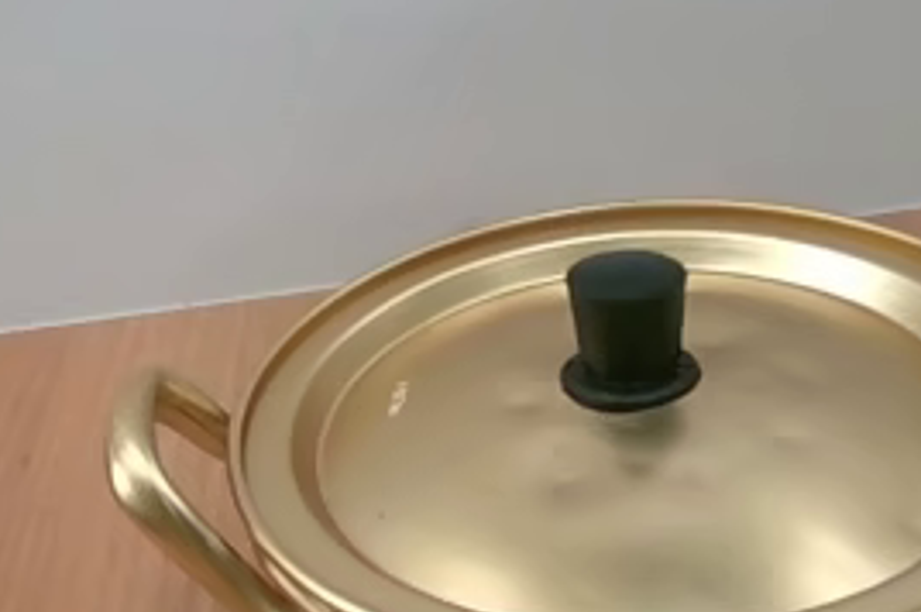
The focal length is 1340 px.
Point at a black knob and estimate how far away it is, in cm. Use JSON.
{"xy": [623, 324], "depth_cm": 25.7}
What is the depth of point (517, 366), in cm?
28.7
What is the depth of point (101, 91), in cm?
46.4
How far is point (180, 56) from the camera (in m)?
0.457
